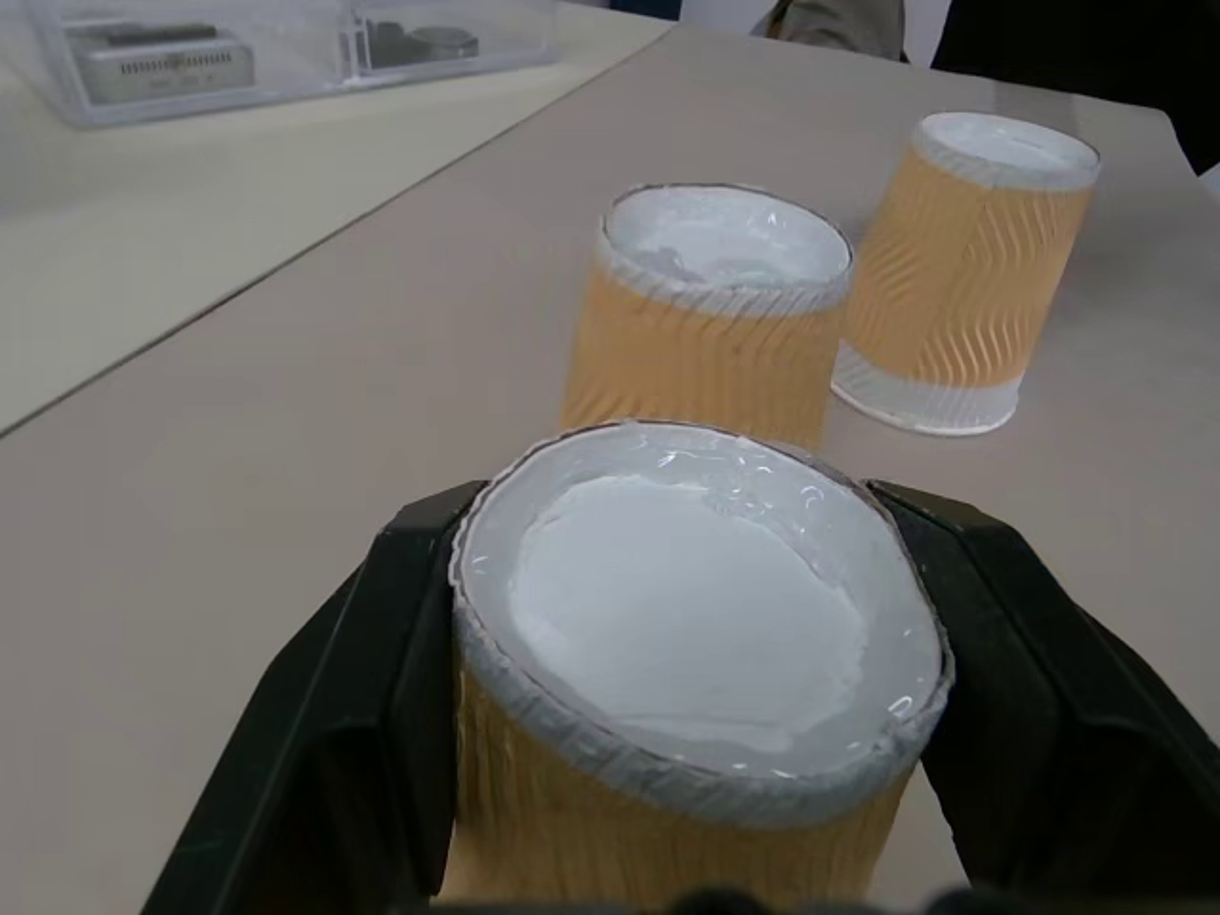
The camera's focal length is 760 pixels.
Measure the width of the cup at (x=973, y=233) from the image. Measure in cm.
~6.0 cm
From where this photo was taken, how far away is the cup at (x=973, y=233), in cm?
~21.8 cm
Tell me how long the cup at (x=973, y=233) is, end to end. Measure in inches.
~4.0 in
